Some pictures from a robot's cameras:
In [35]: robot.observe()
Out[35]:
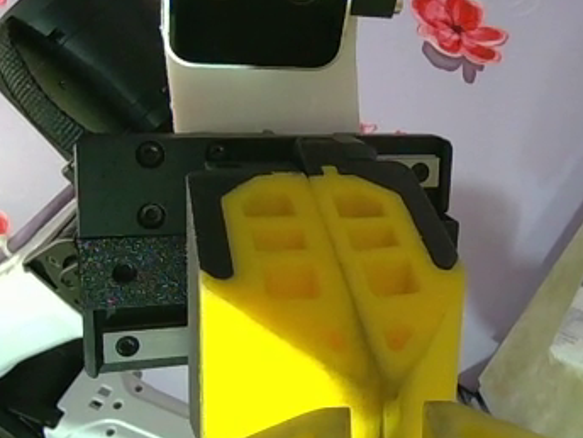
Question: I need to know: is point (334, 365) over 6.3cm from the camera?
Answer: Yes.

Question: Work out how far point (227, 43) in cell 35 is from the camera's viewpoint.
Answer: 15.3cm.

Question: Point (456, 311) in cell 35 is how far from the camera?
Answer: 11.8cm.

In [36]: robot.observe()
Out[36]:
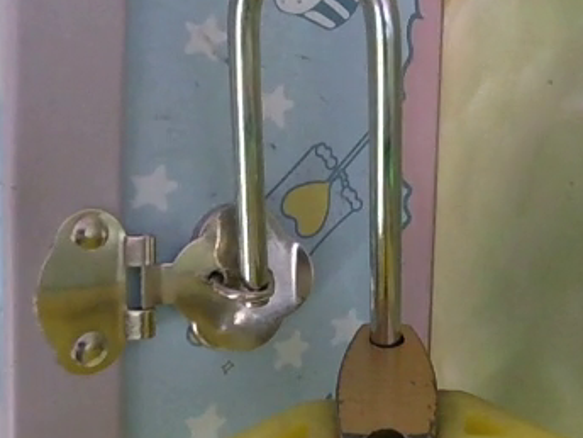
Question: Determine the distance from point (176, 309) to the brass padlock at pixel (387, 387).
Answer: 3.8cm.

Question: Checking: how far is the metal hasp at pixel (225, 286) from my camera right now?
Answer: 10.8cm.

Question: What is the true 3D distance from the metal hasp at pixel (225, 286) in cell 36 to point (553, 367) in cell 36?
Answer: 5.4cm.

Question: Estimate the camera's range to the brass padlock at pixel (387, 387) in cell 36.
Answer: 8.5cm.

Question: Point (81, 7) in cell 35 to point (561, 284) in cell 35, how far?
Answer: 56.0cm.

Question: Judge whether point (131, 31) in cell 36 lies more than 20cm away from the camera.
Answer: No.

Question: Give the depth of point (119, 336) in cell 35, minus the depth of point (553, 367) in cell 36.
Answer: 7.7cm.

